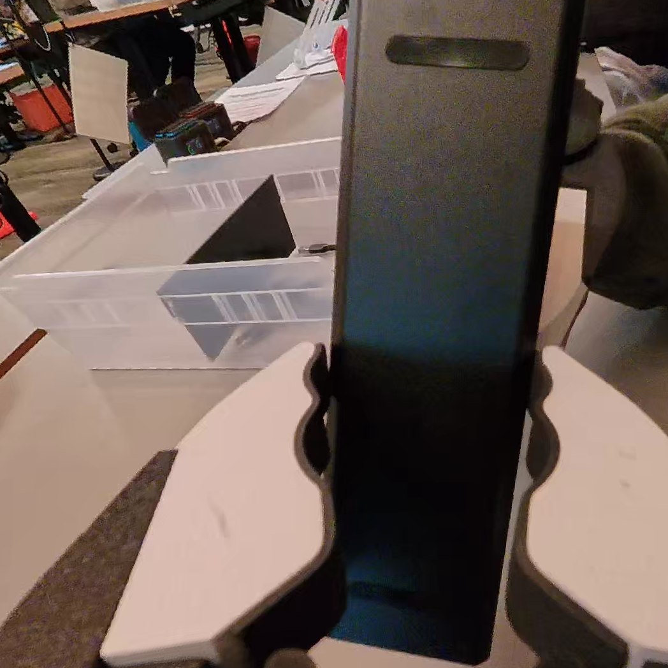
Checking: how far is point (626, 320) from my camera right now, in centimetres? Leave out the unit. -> 33.8
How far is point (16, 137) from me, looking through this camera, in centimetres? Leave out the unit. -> 514.3
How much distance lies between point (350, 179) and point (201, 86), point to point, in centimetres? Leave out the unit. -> 560.5
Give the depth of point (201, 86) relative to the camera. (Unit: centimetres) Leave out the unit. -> 518.9
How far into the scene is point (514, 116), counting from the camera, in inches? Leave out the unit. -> 4.2
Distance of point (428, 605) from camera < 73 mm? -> no
